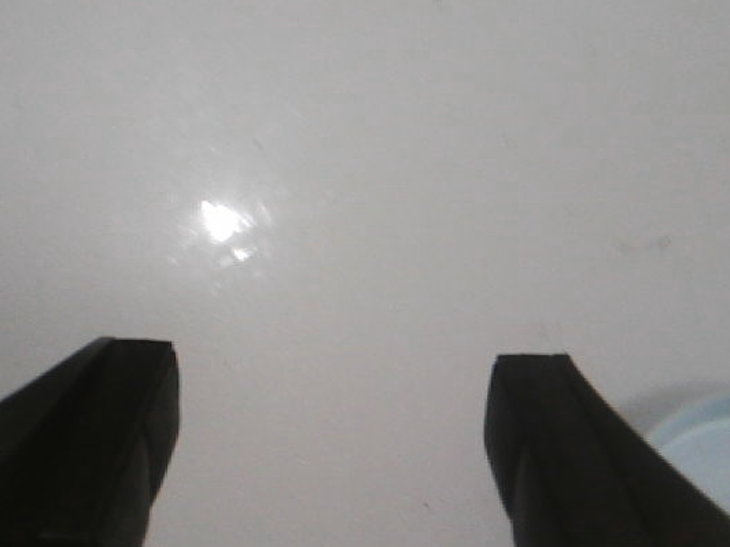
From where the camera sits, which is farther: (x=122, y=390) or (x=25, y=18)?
(x=25, y=18)

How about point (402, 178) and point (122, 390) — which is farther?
point (402, 178)

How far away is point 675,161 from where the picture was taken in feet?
1.41

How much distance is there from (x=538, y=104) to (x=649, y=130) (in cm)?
7.1

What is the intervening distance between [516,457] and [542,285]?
32.7cm

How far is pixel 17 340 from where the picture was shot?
41.7 cm

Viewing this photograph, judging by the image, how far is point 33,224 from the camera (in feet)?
1.44

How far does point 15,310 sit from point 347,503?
23.8cm

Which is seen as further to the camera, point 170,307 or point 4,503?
point 170,307

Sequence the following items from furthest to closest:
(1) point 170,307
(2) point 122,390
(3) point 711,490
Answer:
(1) point 170,307
(3) point 711,490
(2) point 122,390

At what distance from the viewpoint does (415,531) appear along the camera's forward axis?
1.235 ft

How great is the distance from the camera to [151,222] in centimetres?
43.4

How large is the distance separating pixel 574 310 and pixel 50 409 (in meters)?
0.36

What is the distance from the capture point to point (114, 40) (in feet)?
1.55

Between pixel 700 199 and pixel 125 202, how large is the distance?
36.5 cm

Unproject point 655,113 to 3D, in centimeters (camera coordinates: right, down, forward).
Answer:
(18.8, -10.4, 44.1)

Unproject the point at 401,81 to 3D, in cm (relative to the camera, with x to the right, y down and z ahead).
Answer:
(2.5, -13.1, 45.6)

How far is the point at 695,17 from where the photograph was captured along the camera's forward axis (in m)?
0.46

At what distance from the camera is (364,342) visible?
40.6 centimetres

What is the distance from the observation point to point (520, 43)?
18.10 inches

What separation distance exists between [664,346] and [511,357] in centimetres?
32.5

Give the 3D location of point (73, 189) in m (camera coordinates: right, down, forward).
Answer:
(-0.195, -0.056, 0.443)

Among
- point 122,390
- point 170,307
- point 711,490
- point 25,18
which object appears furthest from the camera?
point 25,18
